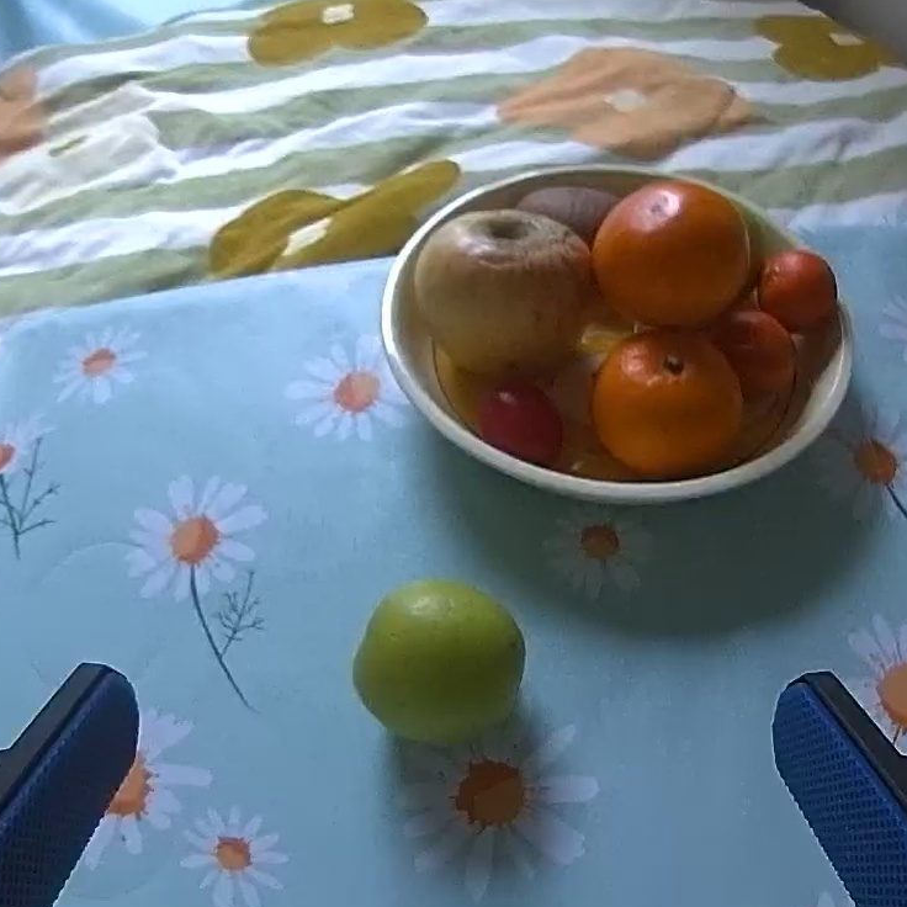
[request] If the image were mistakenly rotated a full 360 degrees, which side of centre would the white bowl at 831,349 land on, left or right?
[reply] right
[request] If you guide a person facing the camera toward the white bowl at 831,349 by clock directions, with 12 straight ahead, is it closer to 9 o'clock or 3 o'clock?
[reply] 9 o'clock
